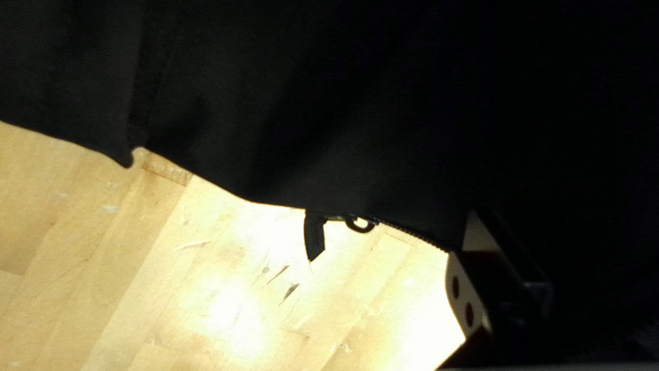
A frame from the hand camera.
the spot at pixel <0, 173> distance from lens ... 26.6 centimeters.
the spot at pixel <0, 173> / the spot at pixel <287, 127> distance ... 15.9 centimeters.
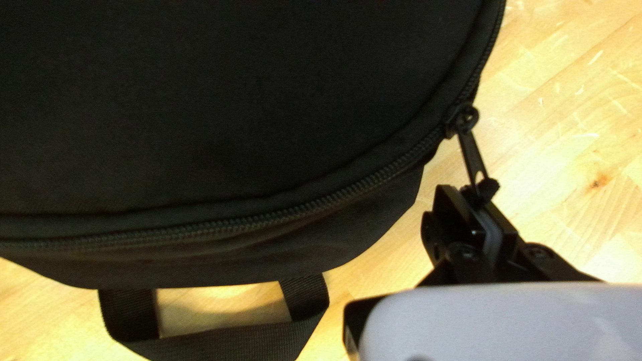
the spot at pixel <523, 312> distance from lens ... 7.5 centimeters.
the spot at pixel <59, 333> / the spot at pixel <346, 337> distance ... 18.5 centimeters.
